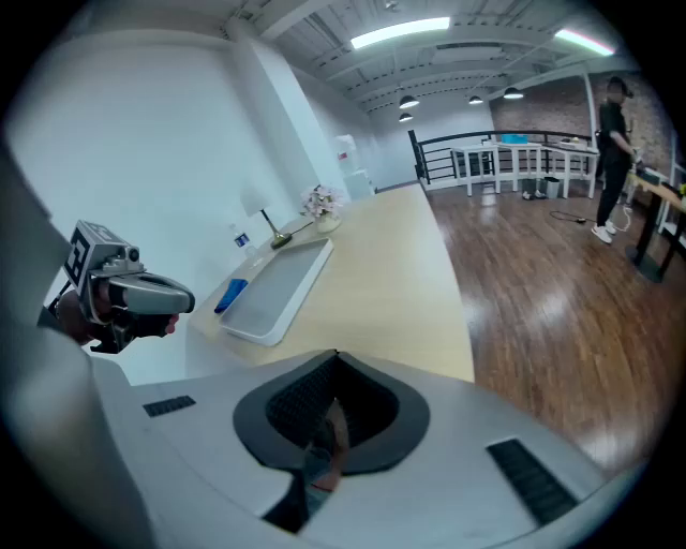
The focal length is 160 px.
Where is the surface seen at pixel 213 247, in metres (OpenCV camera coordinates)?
(-0.704, -0.147, 0.770)

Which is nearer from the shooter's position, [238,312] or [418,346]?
[418,346]

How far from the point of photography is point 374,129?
3.759 meters

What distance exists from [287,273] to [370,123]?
550.3 centimetres

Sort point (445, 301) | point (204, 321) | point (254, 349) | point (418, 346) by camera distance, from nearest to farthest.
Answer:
point (418, 346), point (445, 301), point (254, 349), point (204, 321)

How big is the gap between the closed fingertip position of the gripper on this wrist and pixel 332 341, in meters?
0.171

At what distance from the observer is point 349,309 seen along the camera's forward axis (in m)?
0.307

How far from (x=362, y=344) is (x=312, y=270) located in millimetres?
262

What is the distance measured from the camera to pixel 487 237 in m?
1.315

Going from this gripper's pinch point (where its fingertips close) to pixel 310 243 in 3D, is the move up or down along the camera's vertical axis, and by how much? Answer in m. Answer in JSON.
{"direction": "up", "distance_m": 0.163}

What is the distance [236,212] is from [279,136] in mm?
827

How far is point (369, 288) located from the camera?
0.332 meters

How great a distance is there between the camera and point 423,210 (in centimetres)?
52.0

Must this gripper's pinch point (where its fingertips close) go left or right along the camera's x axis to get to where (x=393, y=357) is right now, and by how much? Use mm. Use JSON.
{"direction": "right", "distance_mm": 83}

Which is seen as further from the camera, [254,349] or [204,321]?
[204,321]

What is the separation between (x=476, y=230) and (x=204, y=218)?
239.8cm

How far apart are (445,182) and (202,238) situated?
3908 mm

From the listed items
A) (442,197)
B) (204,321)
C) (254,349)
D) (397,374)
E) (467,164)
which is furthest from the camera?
(442,197)

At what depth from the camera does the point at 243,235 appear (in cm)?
68.0

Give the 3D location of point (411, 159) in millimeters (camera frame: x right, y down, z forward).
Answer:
(2139, -3421, 4035)

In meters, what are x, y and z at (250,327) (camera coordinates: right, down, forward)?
(-0.221, 0.134, 0.361)

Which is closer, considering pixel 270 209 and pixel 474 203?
pixel 270 209

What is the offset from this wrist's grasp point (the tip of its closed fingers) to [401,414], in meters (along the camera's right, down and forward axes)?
(0.029, -0.002, -0.061)

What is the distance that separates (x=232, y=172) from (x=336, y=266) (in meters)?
1.022

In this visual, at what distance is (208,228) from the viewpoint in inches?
29.21

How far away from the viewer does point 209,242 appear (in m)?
0.748

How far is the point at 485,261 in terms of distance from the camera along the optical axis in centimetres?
113.0
